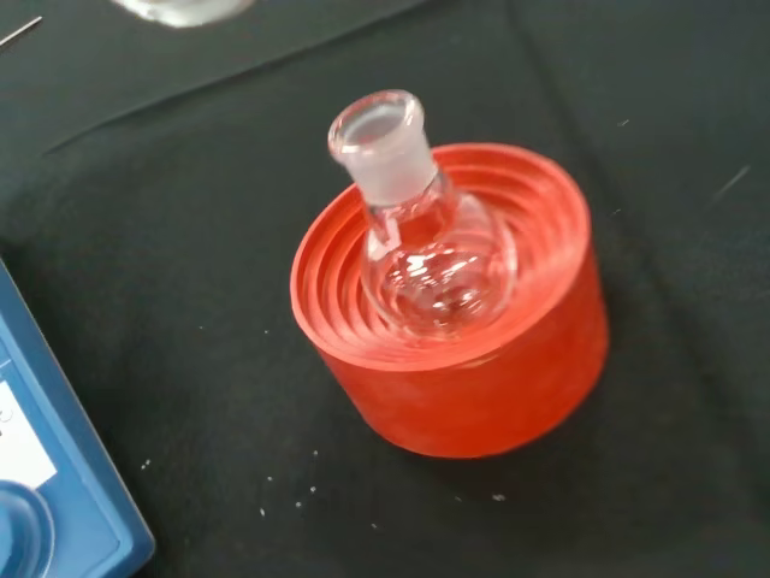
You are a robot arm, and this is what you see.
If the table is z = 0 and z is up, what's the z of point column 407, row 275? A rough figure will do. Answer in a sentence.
Its height is 5 centimetres.

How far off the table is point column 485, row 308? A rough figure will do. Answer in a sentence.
Its height is 4 centimetres.

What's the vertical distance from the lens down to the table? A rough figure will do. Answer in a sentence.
It's 20 centimetres up.

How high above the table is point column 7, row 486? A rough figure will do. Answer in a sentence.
Its height is 4 centimetres.

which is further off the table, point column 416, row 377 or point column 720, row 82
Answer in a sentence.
It's point column 416, row 377.

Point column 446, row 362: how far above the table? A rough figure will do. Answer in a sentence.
Its height is 5 centimetres.

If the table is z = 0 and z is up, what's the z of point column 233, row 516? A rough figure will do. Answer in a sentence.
Its height is 0 centimetres.

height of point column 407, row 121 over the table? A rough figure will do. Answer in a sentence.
Its height is 9 centimetres.

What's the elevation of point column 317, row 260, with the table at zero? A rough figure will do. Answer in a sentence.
It's 4 centimetres up.

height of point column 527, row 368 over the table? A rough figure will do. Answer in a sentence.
It's 3 centimetres up.

